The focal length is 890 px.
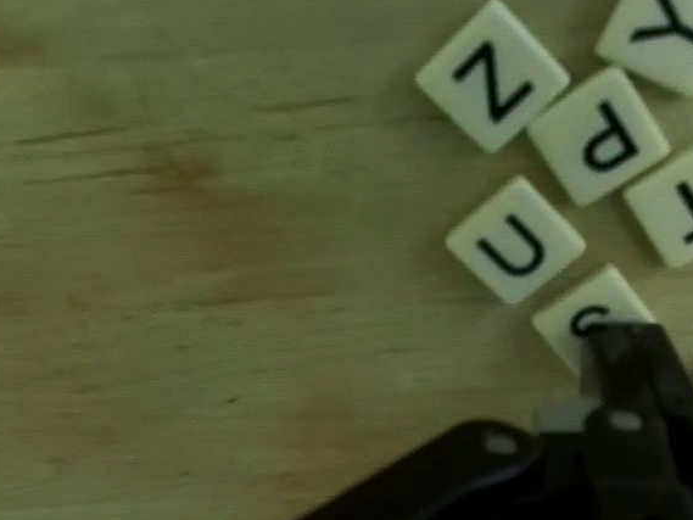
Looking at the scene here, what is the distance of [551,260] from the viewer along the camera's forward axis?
15.9cm

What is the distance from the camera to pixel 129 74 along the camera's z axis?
0.157m

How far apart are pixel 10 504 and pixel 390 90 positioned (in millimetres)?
123

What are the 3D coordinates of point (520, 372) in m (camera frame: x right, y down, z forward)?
(0.035, 0.022, 0.175)

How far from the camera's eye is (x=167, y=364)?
181 mm

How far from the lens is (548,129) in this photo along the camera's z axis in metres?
0.149

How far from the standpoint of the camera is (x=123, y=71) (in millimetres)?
157

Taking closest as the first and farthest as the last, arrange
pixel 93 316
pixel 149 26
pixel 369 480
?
pixel 369 480, pixel 149 26, pixel 93 316

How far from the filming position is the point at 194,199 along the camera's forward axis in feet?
0.543

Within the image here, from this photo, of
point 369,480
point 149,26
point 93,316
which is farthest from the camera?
point 93,316

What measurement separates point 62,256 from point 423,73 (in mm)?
76

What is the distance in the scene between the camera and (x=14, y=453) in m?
0.194

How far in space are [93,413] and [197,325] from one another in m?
0.031

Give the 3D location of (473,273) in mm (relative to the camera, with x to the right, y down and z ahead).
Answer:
(24, 3, 166)

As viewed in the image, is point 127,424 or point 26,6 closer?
point 26,6

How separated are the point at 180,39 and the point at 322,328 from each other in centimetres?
5.8

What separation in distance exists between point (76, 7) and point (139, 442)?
0.286 ft

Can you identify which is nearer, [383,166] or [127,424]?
[383,166]

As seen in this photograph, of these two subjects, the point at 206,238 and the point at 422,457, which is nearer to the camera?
the point at 422,457

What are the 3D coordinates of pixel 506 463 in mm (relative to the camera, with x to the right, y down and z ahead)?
(21, 26, 113)

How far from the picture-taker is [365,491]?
109 millimetres

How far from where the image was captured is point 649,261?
0.162 meters
